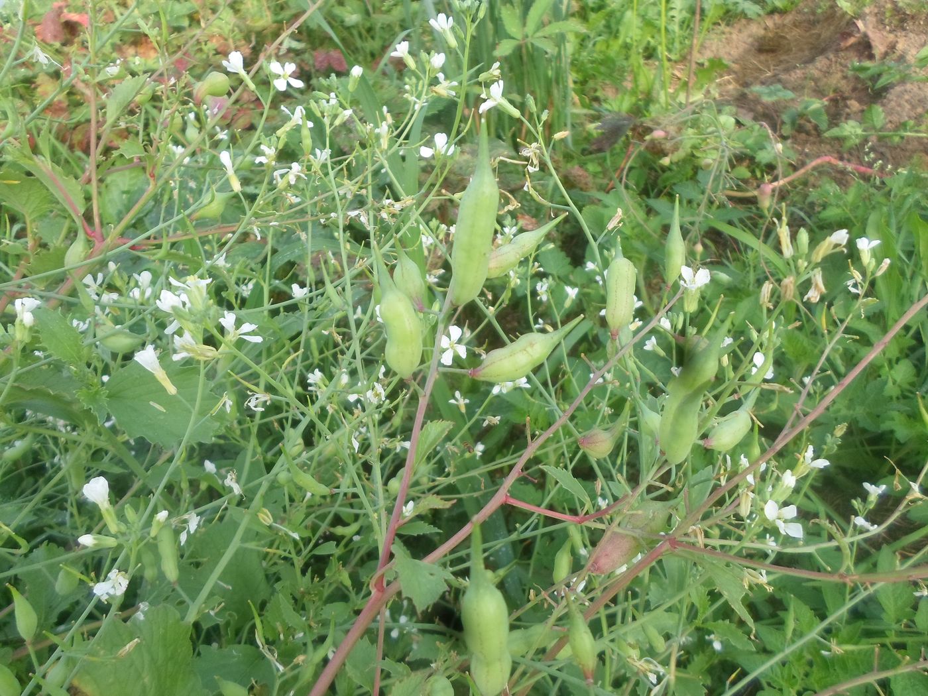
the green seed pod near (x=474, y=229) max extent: 6.2 cm
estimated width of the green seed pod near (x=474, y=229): 1.2 cm
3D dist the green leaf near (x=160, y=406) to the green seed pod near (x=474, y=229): 18.2 cm
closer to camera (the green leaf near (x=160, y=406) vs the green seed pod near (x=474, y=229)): the green seed pod
